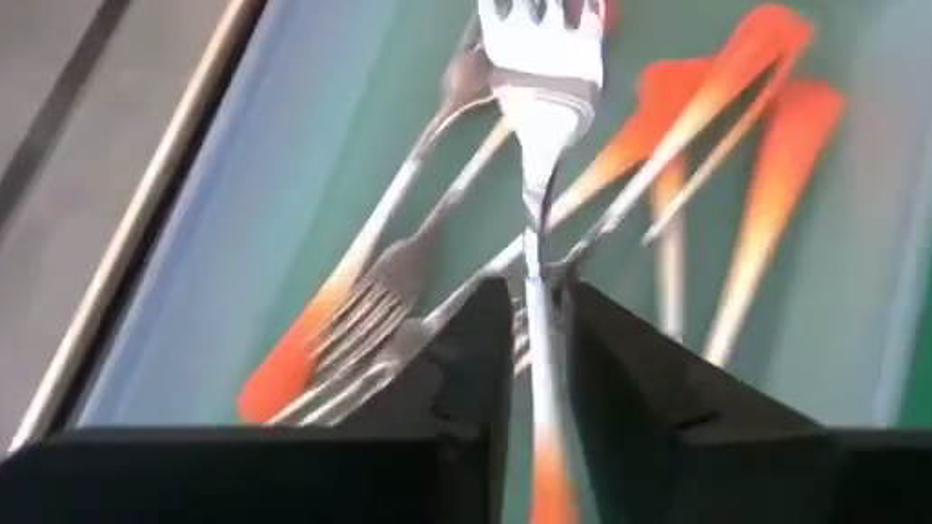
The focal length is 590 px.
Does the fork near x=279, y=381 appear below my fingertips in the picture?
Yes.
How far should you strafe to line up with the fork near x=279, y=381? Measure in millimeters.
84 mm to the left.
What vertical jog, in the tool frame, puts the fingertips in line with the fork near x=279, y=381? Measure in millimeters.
78 mm down.
